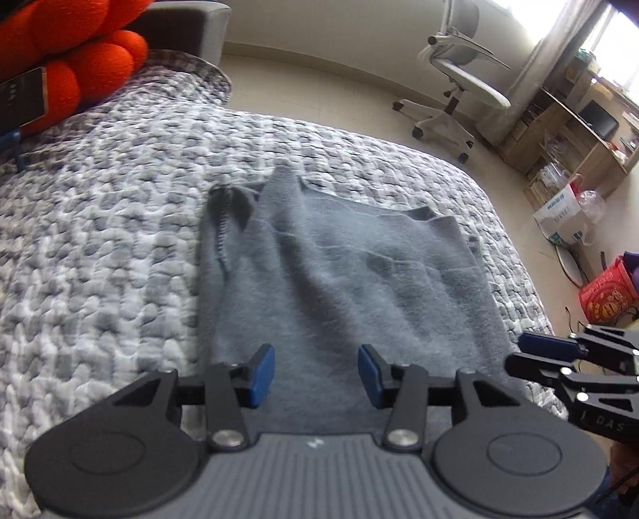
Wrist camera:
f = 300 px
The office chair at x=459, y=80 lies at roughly 1170 millimeters from the camera.
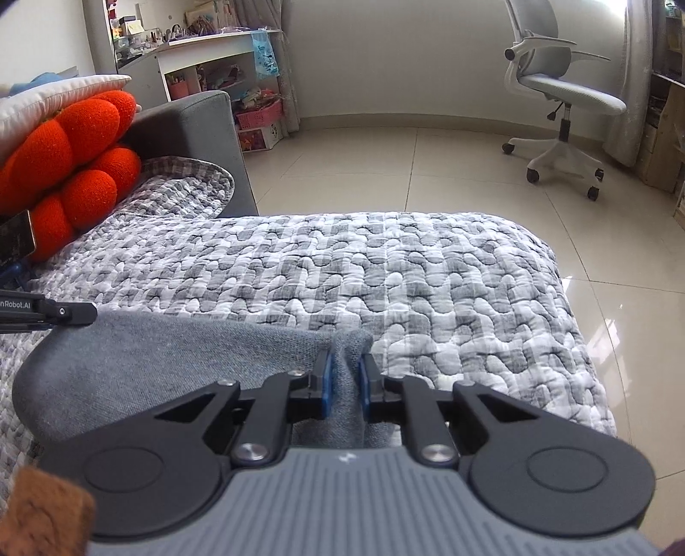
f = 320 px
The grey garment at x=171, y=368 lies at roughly 158 millimeters from the camera.
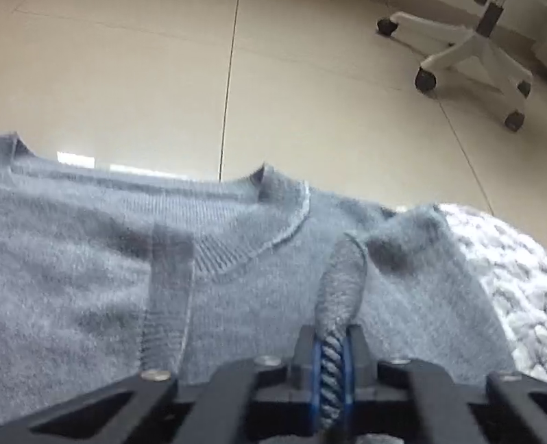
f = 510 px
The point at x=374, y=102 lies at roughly 1269 millimeters from the camera.
